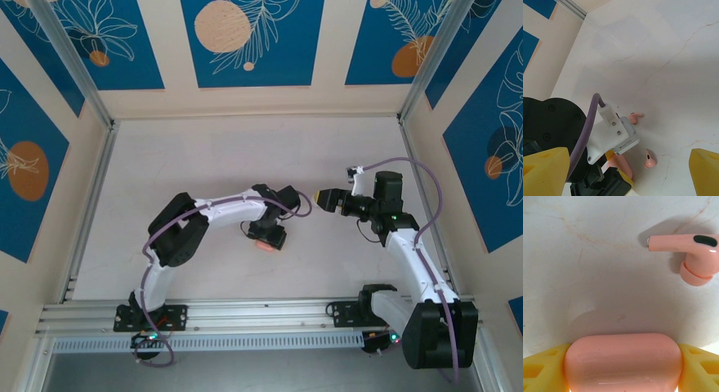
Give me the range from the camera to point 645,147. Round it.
29 cm
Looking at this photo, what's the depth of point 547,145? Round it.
14 cm
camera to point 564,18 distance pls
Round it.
82 cm
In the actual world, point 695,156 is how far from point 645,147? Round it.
21 cm
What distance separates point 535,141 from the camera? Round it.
13 cm
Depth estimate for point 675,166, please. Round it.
24 cm
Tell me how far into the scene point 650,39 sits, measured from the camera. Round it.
39 cm
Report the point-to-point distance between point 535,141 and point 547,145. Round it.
1 cm
